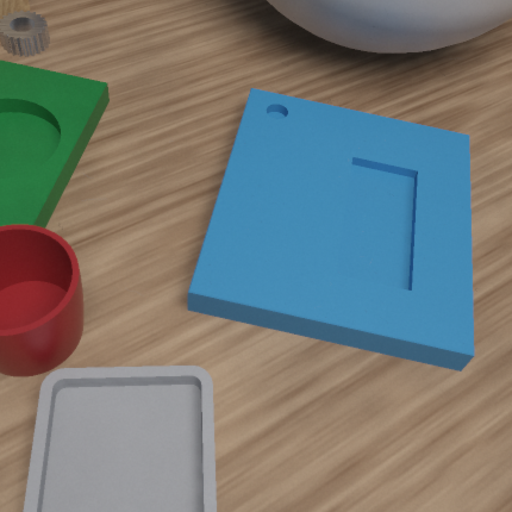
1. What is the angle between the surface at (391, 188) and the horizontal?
Approx. 0°.
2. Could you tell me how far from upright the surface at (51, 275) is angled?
Approx. 6°.
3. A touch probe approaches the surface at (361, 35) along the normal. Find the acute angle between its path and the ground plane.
Approx. 33°.
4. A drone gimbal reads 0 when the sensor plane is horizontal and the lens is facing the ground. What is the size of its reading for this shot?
Approx. 35°.
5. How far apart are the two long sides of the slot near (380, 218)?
Approx. 3 centimeters.
